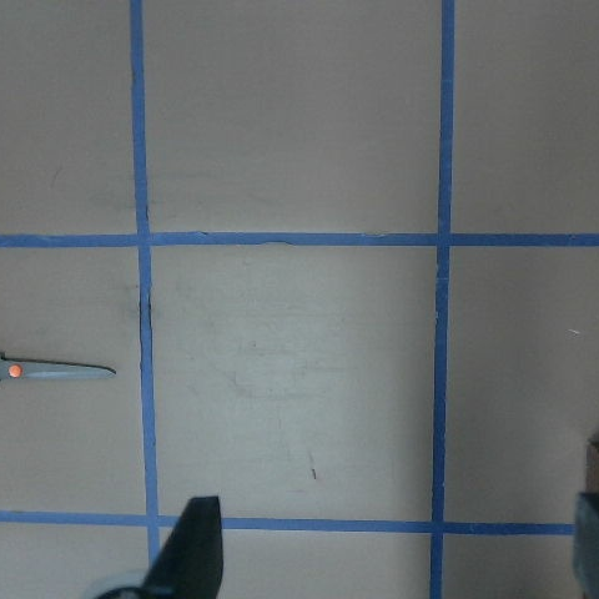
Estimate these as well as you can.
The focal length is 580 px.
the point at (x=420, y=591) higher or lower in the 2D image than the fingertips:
Lower.
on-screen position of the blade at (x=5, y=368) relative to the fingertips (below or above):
Above.
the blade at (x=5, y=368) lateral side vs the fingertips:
Left.
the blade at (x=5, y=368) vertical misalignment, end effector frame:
3.2 cm down.
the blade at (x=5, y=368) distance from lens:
47.8 cm.
